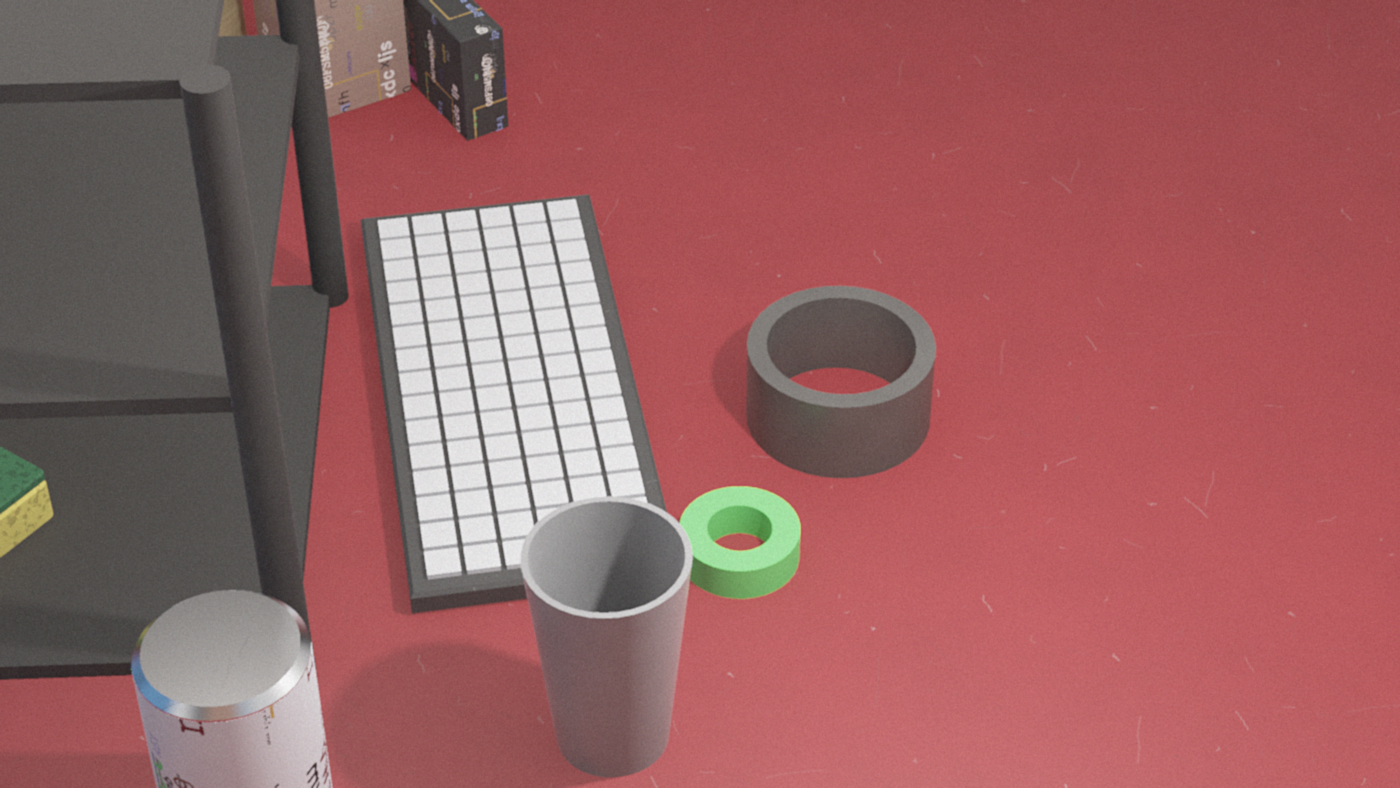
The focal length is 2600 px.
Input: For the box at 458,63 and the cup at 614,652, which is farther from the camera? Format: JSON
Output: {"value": "box"}
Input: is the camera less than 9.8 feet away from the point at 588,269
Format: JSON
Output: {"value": true}
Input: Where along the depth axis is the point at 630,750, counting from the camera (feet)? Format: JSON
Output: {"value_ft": 3.8}
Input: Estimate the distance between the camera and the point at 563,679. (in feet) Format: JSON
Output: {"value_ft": 3.7}
